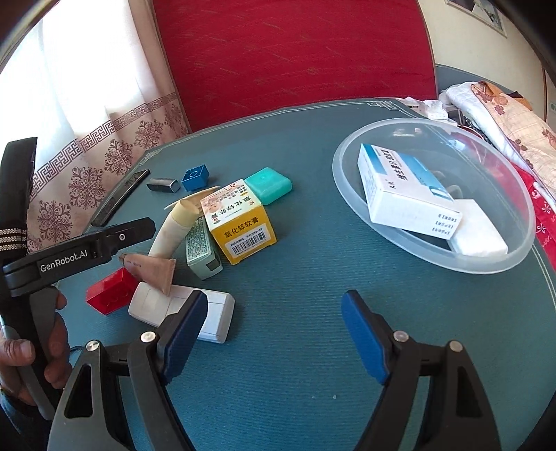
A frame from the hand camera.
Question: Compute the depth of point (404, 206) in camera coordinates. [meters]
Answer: ~0.108 meters

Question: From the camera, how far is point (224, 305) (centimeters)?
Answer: ~13.9 centimeters

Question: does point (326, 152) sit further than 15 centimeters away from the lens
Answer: yes

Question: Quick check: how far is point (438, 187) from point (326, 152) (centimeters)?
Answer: ~18.0 centimeters

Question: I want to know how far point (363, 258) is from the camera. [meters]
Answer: ~0.152 meters

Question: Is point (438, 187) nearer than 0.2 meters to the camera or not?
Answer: yes

